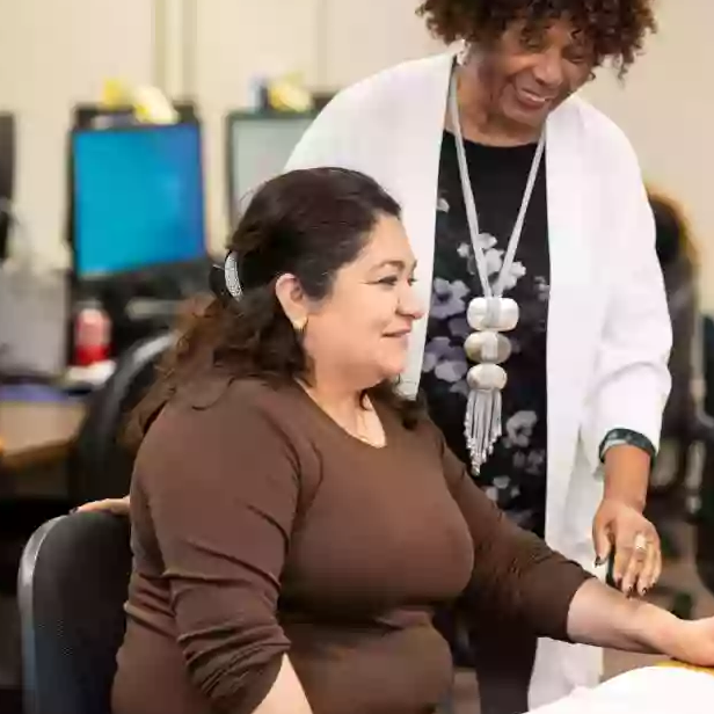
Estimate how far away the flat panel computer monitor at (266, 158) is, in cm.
531.6
